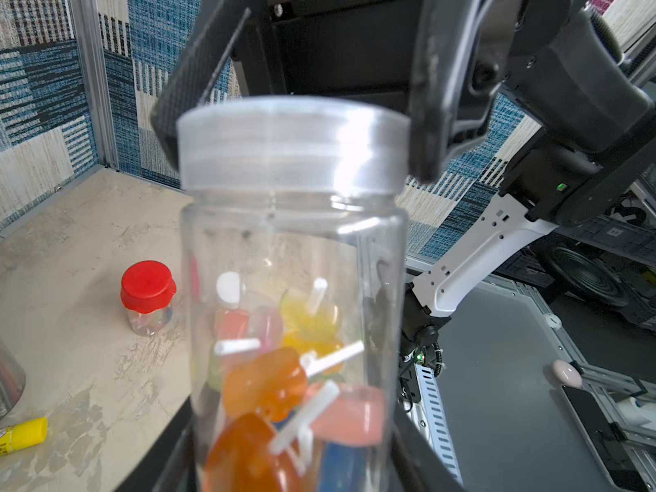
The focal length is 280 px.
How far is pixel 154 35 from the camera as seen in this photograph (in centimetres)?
50.5

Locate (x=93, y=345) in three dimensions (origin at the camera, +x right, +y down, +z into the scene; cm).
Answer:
(-34.6, 13.7, 36.9)

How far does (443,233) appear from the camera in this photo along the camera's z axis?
775 mm

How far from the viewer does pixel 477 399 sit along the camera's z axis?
1.852 ft

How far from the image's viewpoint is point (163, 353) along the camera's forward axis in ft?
1.315

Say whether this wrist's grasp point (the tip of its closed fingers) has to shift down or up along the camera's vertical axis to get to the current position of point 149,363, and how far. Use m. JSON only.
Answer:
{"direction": "down", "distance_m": 0.116}

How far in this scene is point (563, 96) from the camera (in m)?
0.251

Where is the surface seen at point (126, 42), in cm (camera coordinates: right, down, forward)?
(-41.7, -39.5, 51.3)

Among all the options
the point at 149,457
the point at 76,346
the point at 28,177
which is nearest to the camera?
the point at 149,457

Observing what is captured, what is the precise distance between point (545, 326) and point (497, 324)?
16.8 cm

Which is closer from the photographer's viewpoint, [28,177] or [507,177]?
[507,177]

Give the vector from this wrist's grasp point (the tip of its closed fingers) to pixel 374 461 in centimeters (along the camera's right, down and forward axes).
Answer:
(2.2, -0.1, -2.9)

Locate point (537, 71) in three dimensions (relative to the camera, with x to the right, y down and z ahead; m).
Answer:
(0.158, -0.125, 0.229)

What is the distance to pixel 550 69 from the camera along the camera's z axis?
229 millimetres

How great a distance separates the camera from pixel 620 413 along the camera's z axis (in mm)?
666

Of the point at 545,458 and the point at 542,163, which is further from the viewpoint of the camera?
the point at 545,458

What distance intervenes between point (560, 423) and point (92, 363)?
82.6 centimetres

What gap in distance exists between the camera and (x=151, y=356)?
39.0 cm

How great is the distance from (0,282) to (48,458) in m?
0.277

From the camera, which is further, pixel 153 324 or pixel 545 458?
pixel 545 458

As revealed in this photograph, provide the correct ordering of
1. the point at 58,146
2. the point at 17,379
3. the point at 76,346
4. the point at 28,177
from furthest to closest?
the point at 58,146, the point at 28,177, the point at 76,346, the point at 17,379

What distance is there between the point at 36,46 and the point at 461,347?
0.989 meters

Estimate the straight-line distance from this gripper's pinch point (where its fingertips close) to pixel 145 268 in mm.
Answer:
376

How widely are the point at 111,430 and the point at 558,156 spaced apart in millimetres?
605

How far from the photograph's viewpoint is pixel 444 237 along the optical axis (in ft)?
2.568

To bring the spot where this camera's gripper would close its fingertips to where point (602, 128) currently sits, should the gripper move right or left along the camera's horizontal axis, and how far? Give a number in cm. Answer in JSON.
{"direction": "right", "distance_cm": 26.0}

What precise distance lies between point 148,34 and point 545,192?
71.5 centimetres
